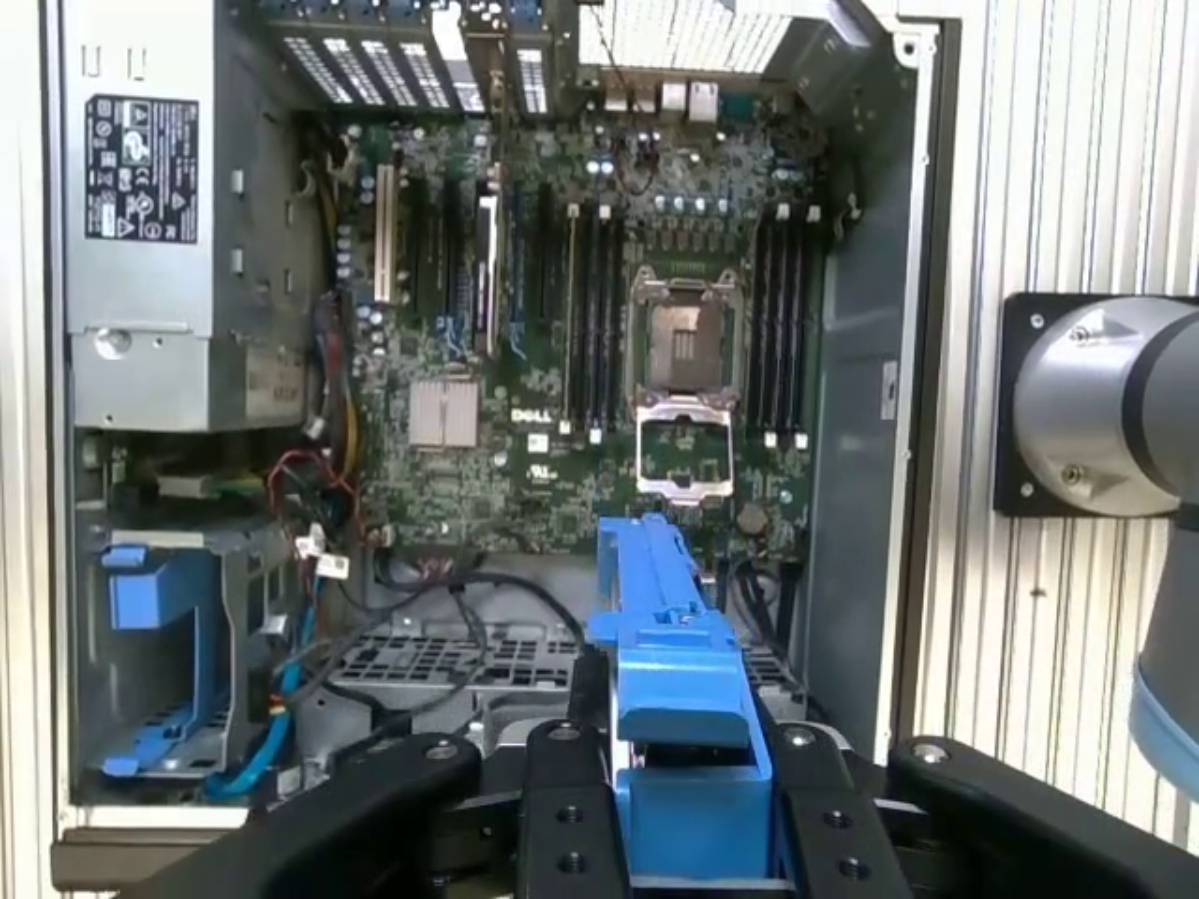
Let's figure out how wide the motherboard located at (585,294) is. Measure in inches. 12.2 inches.
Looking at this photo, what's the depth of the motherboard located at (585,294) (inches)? 19.5 inches.
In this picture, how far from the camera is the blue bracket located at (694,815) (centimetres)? 10.5 centimetres.
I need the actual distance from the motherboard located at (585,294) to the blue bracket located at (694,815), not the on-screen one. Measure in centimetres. 42.2 centimetres.
